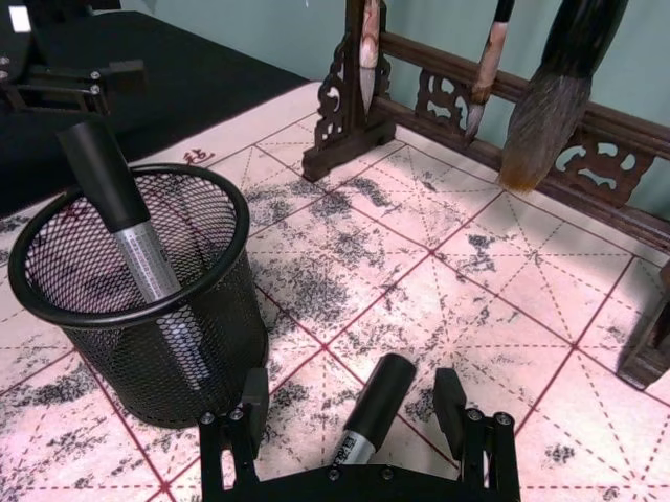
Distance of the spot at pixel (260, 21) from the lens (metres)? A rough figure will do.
0.50
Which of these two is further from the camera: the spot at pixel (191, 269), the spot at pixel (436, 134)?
spot at pixel (436, 134)
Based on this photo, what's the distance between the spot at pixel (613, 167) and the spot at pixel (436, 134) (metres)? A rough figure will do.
0.11
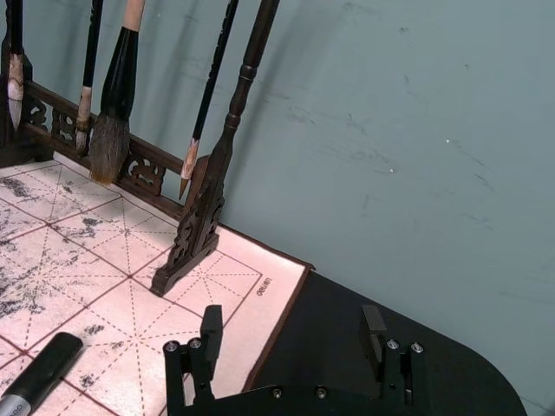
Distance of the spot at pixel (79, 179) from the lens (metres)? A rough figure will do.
0.42
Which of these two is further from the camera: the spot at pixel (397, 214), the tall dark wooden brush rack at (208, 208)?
spot at pixel (397, 214)
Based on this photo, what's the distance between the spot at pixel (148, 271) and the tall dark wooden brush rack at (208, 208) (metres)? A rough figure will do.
0.09
